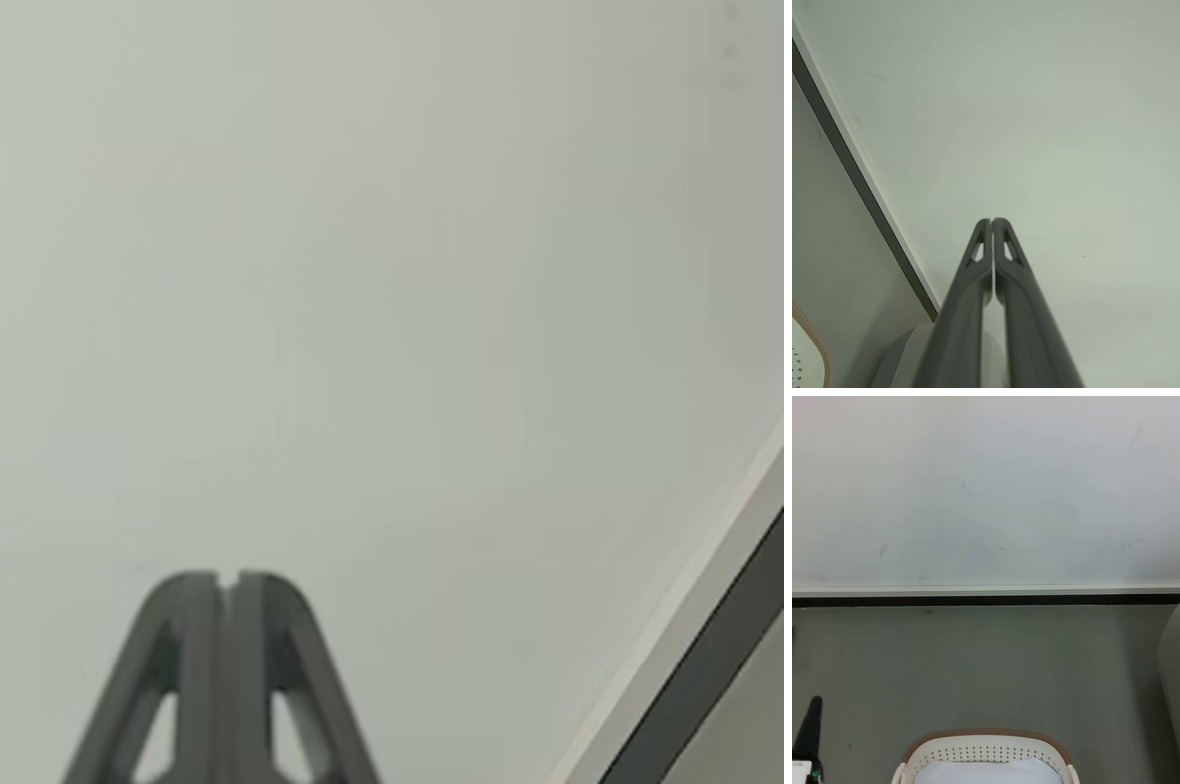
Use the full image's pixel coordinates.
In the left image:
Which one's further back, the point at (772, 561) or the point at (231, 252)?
The point at (772, 561)
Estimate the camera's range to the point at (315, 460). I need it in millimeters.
715 millimetres
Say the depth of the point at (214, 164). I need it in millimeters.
636 millimetres
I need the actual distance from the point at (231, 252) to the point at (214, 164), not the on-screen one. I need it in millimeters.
45 millimetres
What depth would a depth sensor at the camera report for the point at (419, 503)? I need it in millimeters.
740 millimetres
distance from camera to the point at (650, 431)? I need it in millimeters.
747 millimetres
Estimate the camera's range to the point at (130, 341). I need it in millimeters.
666 millimetres
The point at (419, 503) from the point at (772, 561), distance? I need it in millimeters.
212 millimetres
